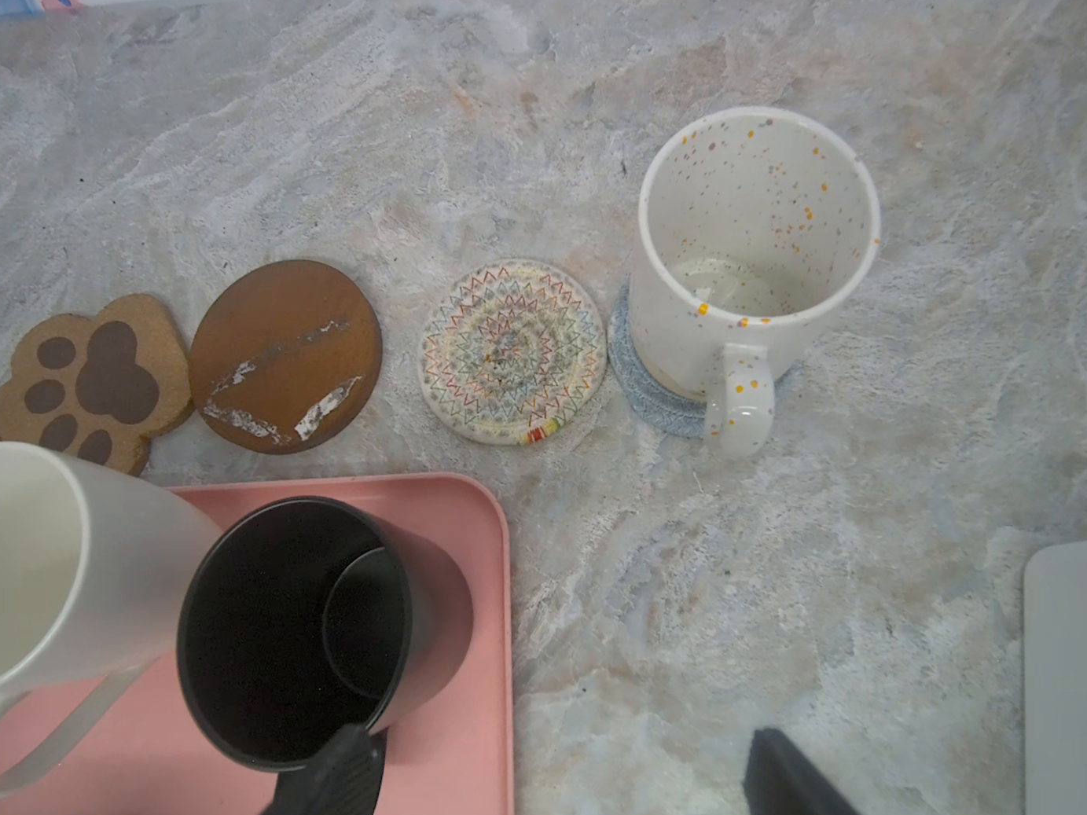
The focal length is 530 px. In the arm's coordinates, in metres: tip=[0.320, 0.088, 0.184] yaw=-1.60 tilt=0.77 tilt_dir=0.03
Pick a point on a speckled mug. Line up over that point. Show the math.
Speckled mug: at (758, 195)
Where the gripper would land: (589, 682)
Offset right in the picture ≈ 0.083 m
Offset up in the picture ≈ 0.205 m
Picture right, in the arm's axes = (cos(yaw), sin(yaw)) = (cos(-1.60), sin(-1.60)) = (-0.029, -1.000)
Picture up, in the arm's axes = (-sin(yaw), cos(yaw)) = (1.000, -0.029)
Move = offset right * picture right + offset up * picture up = 0.083 * (-0.029, -1.000) + 0.205 * (1.000, -0.029) = (0.203, -0.089) m
Target = tip + move = (0.320, 0.088) + (0.203, -0.089) = (0.523, -0.001) m
Length of the move = sqrt(0.203^2 + (-0.089)^2) = 0.222 m
Already lined up (within 0.02 m)? 0.222 >= 0.02, so no
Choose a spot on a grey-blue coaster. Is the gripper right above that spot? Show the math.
Grey-blue coaster: at (670, 411)
Where the gripper would land: (589, 682)
Offset right in the picture ≈ 0.045 m
Offset up in the picture ≈ 0.129 m
Picture right, in the arm's axes = (cos(yaw), sin(yaw)) = (cos(-1.60), sin(-1.60)) = (-0.029, -1.000)
Picture up, in the arm's axes = (-sin(yaw), cos(yaw)) = (1.000, -0.029)
Move = offset right * picture right + offset up * picture up = 0.045 * (-0.029, -1.000) + 0.129 * (1.000, -0.029) = (0.128, -0.049) m
Target = tip + move = (0.320, 0.088) + (0.128, -0.049) = (0.448, 0.039) m
Length of the move = sqrt(0.128^2 + (-0.049)^2) = 0.137 m
Lined up (within 0.02 m)? 0.137 >= 0.02, so no
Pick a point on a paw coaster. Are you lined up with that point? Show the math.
Paw coaster: at (93, 394)
Where the gripper would land: (589, 682)
Offset right in the picture ≈ -0.291 m
Offset up in the picture ≈ 0.147 m
Picture right, in the arm's axes = (cos(yaw), sin(yaw)) = (cos(-1.60), sin(-1.60)) = (-0.029, -1.000)
Picture up, in the arm's axes = (-sin(yaw), cos(yaw)) = (1.000, -0.029)
Move = offset right * picture right + offset up * picture up = -0.291 * (-0.029, -1.000) + 0.147 * (1.000, -0.029) = (0.155, 0.287) m
Target = tip + move = (0.320, 0.088) + (0.155, 0.287) = (0.475, 0.375) m
Length of the move = sqrt(0.155^2 + 0.287^2) = 0.326 m
Lined up (within 0.02 m)? 0.326 >= 0.02, so no
